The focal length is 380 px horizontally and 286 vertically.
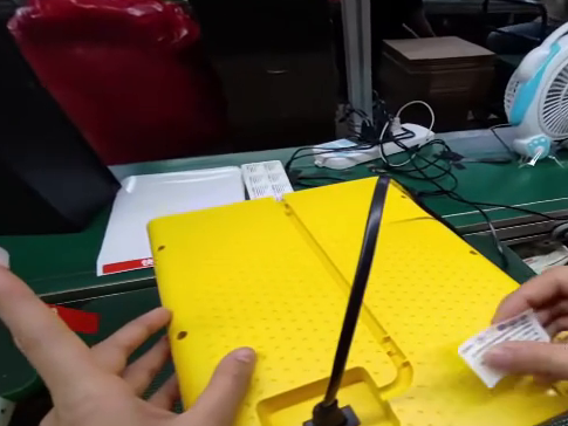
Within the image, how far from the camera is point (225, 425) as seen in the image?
16.2 cm

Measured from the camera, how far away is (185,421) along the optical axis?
0.16m

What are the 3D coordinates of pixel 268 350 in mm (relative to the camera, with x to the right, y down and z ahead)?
(-11, 103, 211)

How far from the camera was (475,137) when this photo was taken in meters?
0.87

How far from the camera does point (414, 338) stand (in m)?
0.20

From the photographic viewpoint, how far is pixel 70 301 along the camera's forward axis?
0.55m

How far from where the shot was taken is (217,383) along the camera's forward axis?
0.18 meters

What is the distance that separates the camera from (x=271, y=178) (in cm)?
74.0

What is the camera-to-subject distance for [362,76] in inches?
31.88

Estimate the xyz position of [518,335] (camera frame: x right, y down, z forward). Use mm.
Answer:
(111, 76, 151)

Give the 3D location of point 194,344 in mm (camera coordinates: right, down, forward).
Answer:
(-54, 103, 230)

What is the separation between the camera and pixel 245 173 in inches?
30.23
